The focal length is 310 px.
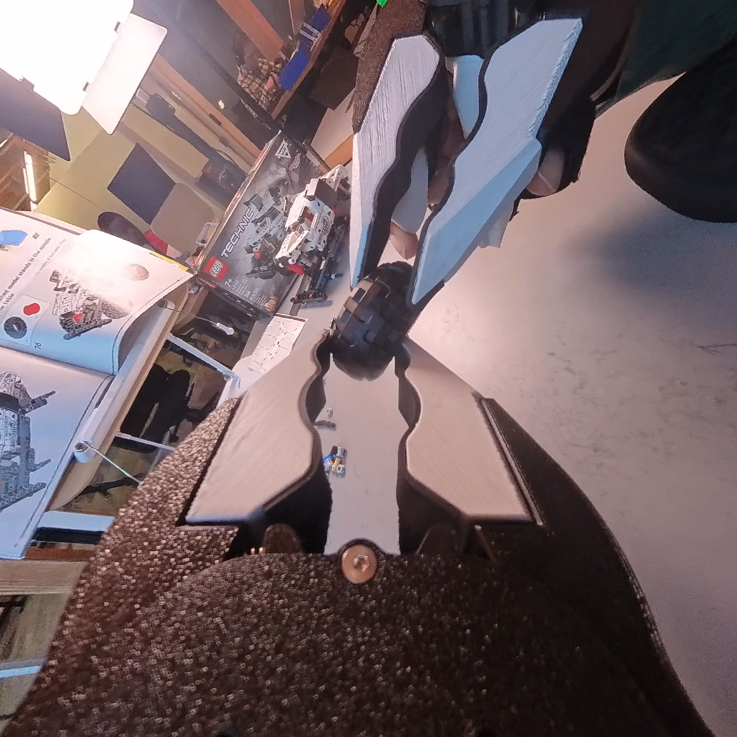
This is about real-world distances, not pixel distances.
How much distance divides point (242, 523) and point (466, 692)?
1.78 inches

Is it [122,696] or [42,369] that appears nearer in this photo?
[122,696]

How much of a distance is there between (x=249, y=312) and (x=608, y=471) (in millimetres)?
594

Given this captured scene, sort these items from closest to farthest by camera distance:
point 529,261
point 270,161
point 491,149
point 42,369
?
point 491,149 < point 529,261 < point 42,369 < point 270,161

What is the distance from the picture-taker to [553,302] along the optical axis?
208mm

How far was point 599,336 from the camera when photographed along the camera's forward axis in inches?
7.07

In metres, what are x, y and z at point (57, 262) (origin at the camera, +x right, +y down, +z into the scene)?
(-0.384, -0.131, 0.382)

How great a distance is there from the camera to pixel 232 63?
304.3cm

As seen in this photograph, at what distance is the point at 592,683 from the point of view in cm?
4.0

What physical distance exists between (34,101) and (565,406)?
758 millimetres

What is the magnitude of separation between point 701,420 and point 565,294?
3.92 inches

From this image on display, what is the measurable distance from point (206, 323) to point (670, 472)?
7.245ft

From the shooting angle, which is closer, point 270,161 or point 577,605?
point 577,605

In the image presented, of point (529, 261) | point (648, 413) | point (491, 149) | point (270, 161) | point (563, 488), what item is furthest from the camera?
point (270, 161)

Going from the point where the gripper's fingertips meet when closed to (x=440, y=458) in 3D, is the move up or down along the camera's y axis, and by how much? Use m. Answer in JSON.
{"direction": "down", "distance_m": 0.037}

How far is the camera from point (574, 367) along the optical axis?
0.182m

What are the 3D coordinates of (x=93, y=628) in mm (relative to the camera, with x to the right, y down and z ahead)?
(-42, 40, 48)

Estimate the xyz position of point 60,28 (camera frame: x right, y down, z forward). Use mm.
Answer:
(-424, -468, 426)

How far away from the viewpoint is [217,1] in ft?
9.416

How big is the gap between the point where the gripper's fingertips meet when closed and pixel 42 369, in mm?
408

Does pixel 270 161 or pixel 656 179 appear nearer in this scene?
pixel 656 179

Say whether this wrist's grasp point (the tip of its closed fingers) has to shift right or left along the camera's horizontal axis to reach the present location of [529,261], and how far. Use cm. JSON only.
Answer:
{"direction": "right", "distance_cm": 12.2}

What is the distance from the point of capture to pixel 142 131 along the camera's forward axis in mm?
3280

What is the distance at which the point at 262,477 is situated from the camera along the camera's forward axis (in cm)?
7.1

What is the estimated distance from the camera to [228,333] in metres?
2.130

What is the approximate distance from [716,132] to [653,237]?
2.09 inches

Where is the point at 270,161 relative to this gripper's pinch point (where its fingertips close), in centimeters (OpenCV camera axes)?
(-15.6, -31.4, 33.8)
